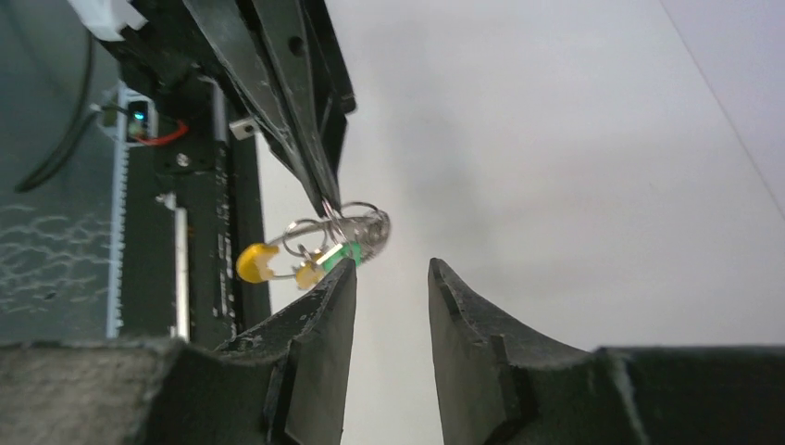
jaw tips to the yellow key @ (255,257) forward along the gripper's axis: 41mm
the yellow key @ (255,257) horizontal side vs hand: left
